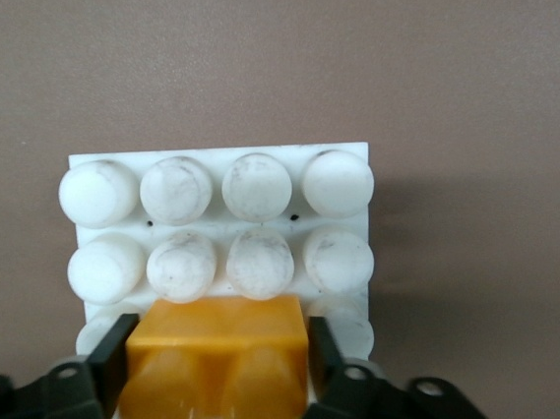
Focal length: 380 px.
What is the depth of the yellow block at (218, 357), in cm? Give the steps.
Actual size ≈ 6.0 cm
Opposite edges: (127, 357), (307, 357)
Size in pixels = 307 − 127 = 180 px
Depth = focal length × actual size ÷ size in pixels = 380 × 6.0 ÷ 180 = 12.7 cm
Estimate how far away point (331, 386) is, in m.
0.105
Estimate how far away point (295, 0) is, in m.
0.155
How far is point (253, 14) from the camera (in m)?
0.156
